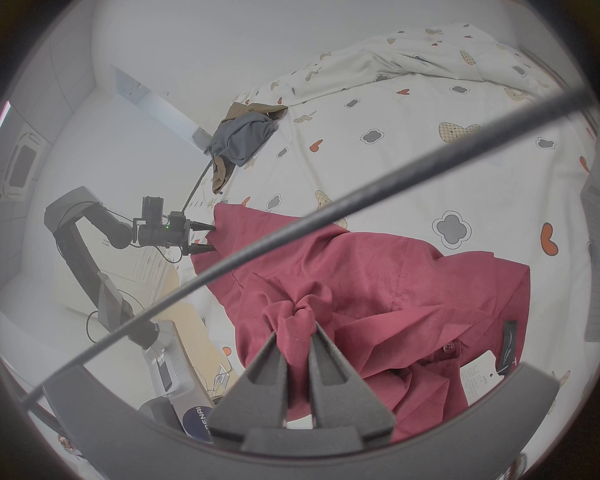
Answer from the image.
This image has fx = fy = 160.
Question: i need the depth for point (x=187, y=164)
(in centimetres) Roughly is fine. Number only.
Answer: 240

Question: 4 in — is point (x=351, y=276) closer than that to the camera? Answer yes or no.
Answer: no

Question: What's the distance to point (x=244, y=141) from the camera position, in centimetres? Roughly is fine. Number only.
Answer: 54

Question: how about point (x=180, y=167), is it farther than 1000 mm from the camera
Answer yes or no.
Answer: yes

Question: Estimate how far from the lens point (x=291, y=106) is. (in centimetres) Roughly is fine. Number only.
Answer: 61

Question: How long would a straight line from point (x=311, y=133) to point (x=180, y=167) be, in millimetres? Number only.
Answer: 3049

